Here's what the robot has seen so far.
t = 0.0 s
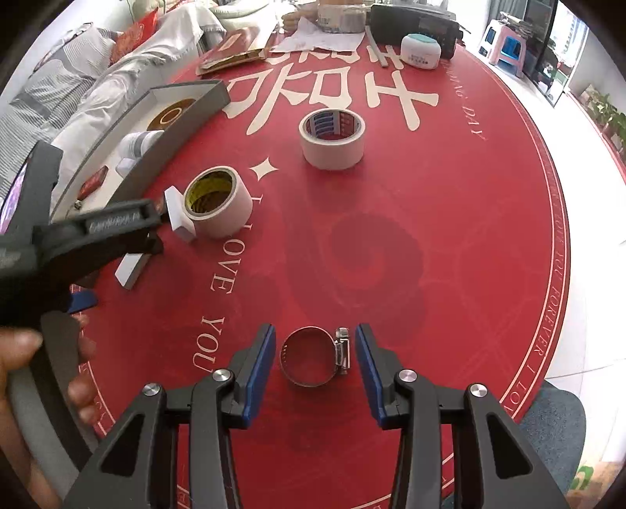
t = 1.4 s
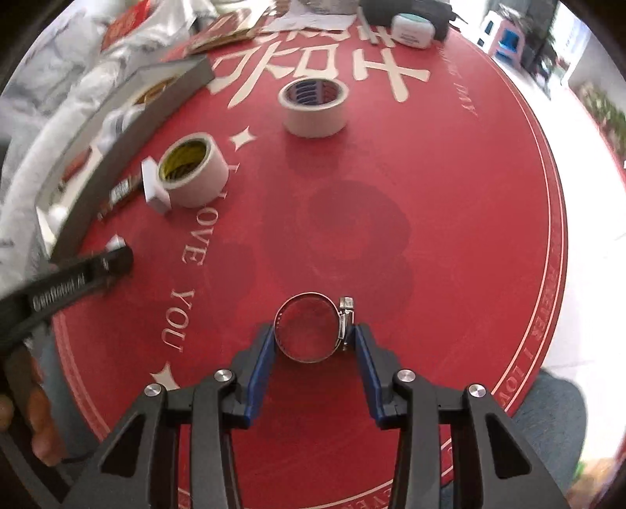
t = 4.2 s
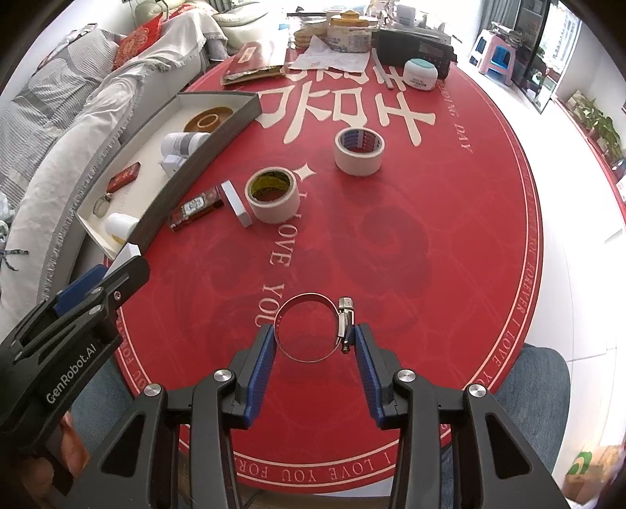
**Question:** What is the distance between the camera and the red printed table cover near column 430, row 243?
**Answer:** 213 millimeters

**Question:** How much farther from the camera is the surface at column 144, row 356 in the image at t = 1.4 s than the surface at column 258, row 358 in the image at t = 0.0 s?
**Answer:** 42 millimeters

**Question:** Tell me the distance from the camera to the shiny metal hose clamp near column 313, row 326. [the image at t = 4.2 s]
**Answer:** 194 millimeters

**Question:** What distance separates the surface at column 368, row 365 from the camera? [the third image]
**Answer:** 82 millimeters

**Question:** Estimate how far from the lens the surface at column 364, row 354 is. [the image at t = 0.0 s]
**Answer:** 96 millimeters

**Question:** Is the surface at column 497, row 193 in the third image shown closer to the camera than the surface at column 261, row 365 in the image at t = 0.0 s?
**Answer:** nope

